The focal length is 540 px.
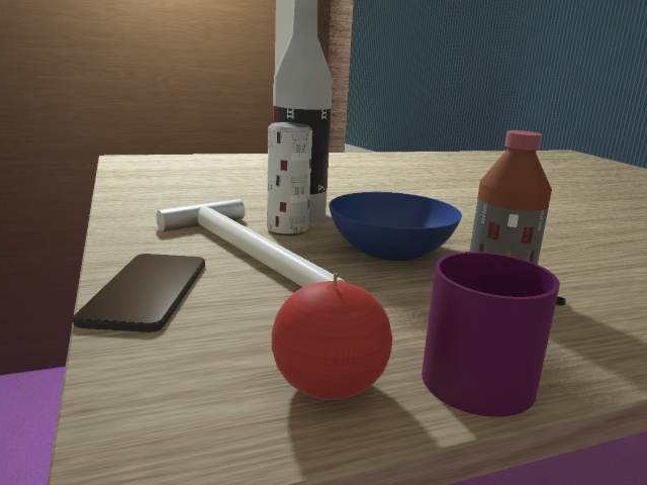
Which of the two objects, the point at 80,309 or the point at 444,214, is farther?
the point at 444,214

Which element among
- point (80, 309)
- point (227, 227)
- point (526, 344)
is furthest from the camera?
point (227, 227)

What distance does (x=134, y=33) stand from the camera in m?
1.425

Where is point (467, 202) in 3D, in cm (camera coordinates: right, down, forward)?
(23.6, -6.5, 87.7)

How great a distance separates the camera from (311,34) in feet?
2.202

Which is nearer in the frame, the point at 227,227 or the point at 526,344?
the point at 526,344

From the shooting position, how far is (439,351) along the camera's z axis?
0.361 metres

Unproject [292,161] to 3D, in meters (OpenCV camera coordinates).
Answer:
(-0.036, -0.096, 0.641)

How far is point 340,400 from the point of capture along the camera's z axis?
0.363 metres

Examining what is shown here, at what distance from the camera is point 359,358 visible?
329mm

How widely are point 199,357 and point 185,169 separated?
0.658m

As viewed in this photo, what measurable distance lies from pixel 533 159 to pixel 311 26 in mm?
335

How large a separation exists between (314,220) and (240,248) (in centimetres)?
15.4

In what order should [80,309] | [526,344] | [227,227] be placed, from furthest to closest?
1. [227,227]
2. [80,309]
3. [526,344]

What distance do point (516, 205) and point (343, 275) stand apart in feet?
0.616

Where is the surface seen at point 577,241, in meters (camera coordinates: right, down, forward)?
(0.339, -0.001, 0.709)

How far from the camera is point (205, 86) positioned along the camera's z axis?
60.06 inches

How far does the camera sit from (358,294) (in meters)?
0.350

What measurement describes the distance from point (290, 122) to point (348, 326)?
401 millimetres

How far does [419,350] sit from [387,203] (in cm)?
30.1

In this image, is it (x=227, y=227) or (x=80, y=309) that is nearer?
(x=80, y=309)

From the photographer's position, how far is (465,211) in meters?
0.824

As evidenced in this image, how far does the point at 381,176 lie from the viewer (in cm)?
103.3
